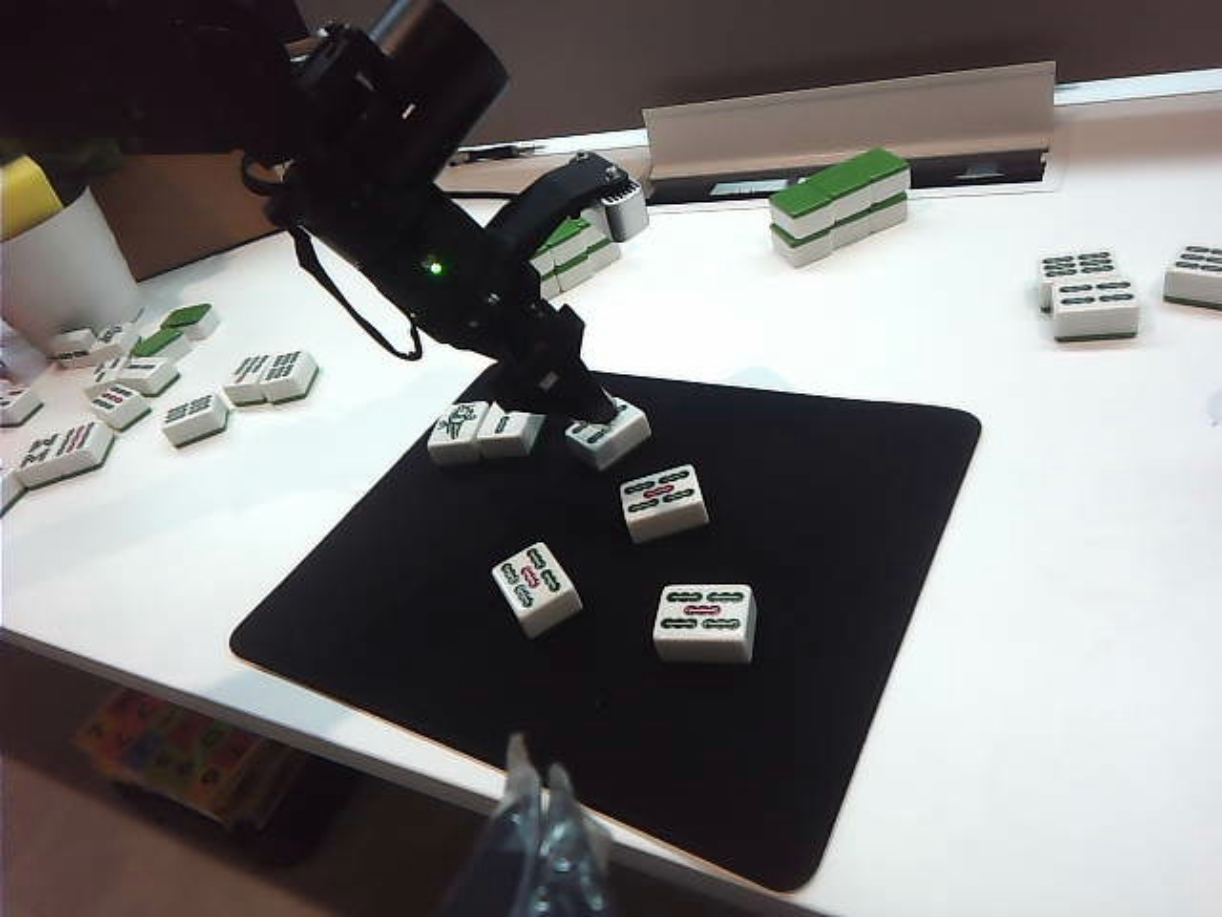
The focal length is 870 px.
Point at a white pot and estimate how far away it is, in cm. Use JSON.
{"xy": [65, 277], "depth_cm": 87.3}
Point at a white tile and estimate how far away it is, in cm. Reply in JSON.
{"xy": [537, 587], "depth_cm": 44.6}
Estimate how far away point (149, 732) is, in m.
1.305
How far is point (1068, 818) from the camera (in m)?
0.317
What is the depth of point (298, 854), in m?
1.286
